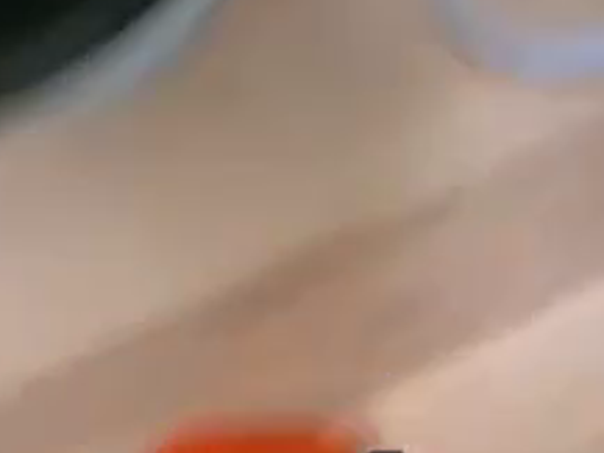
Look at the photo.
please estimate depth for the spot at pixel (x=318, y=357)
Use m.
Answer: 0.191 metres
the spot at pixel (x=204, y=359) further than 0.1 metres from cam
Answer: yep
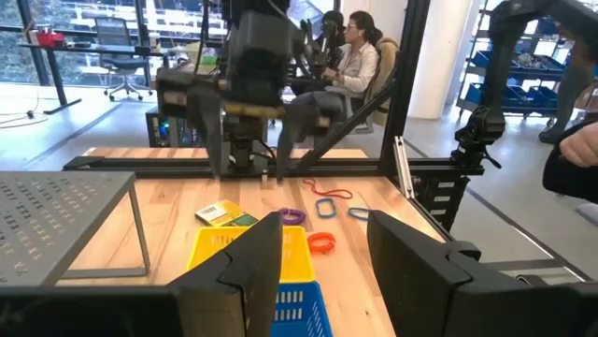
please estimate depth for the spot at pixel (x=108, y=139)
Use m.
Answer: 2.966 metres
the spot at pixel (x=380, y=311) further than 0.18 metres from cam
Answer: yep
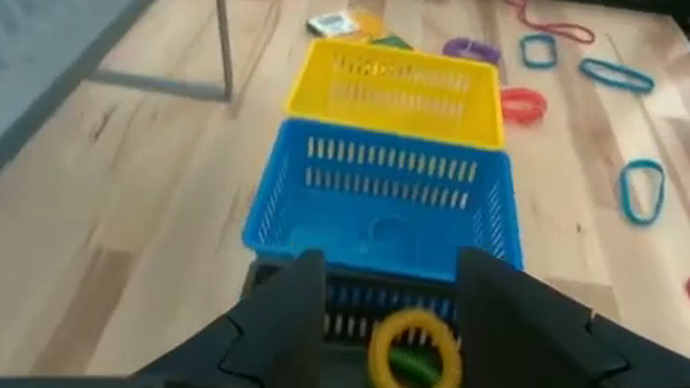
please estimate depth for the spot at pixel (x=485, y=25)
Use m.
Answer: 0.591 metres
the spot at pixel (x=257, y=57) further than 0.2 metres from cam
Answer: yep
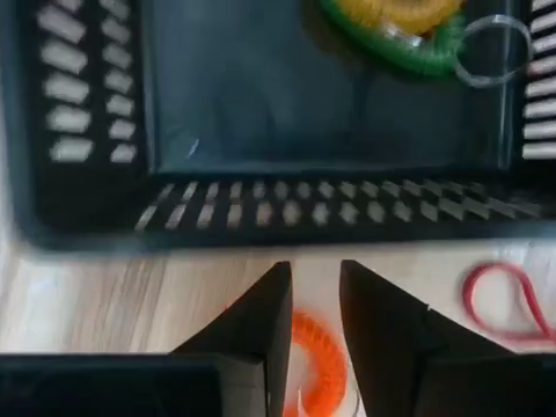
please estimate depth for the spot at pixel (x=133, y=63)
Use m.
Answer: 0.118 metres
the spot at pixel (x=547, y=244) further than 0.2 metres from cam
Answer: nope
